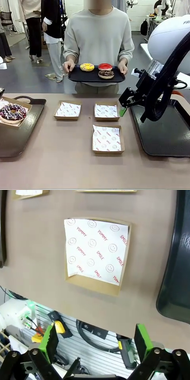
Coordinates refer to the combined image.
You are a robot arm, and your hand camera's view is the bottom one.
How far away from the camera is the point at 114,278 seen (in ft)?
0.987

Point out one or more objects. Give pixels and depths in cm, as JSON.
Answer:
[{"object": "empty box", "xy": [94, 253], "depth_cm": 29.8}]

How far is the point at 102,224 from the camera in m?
0.254

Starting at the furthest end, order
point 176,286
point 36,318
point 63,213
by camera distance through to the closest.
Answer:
point 36,318
point 63,213
point 176,286

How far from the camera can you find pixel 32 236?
0.356 m

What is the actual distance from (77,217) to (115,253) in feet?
0.345

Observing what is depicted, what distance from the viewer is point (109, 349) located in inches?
22.94

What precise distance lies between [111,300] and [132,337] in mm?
113

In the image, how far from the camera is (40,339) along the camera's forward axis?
677mm

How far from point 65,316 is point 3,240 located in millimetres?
411

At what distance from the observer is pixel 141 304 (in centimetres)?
29.7

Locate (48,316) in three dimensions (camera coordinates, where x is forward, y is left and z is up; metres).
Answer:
(0.653, 0.223, -0.148)

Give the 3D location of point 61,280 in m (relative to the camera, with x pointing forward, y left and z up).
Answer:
(0.366, 0.087, 0.011)

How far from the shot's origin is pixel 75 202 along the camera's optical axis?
0.272 meters

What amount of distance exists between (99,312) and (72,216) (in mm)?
234

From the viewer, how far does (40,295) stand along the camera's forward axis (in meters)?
0.425

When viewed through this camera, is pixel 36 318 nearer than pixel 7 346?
Yes

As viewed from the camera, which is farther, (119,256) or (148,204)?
(119,256)
